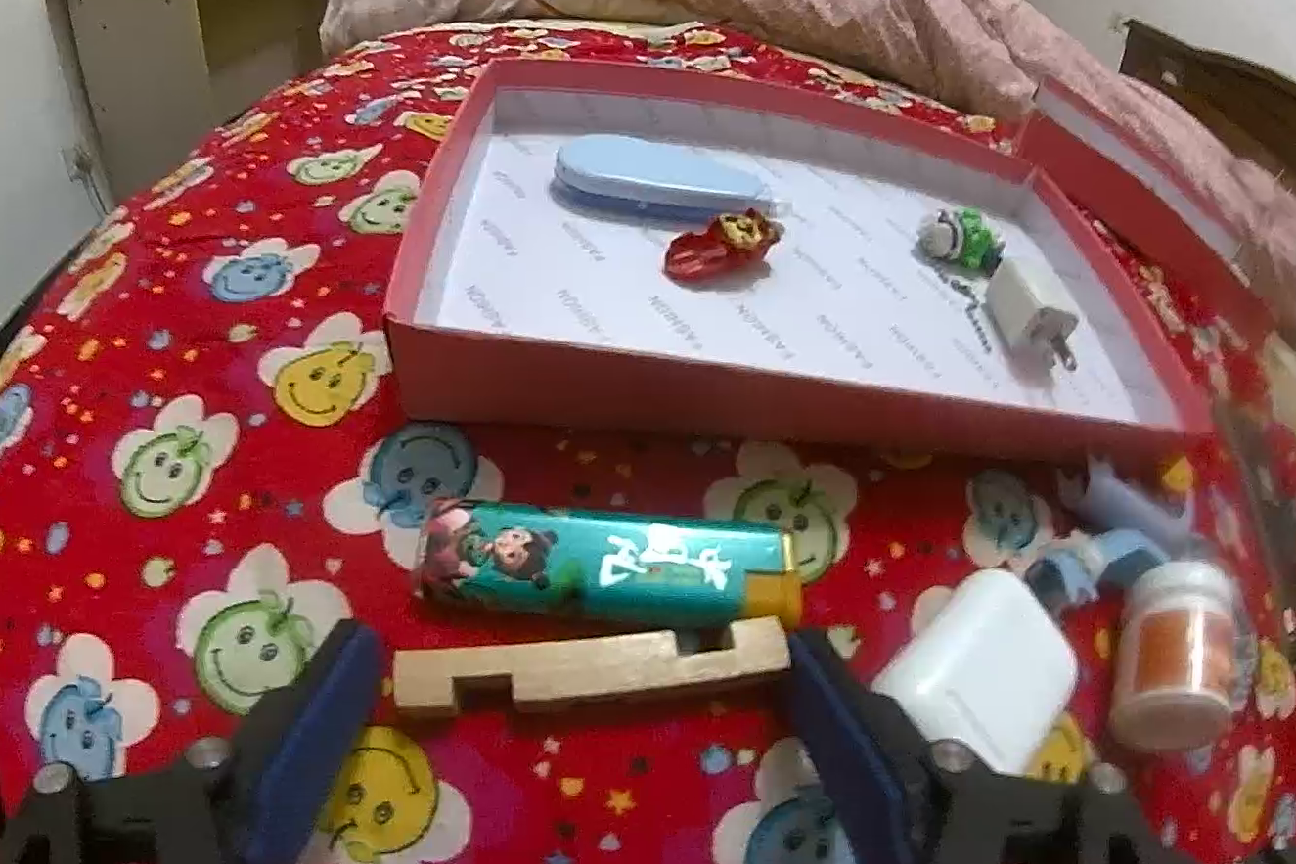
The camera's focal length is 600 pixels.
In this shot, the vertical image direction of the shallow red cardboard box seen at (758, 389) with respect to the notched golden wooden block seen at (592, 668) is up.
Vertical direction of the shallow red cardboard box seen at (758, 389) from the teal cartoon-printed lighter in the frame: up
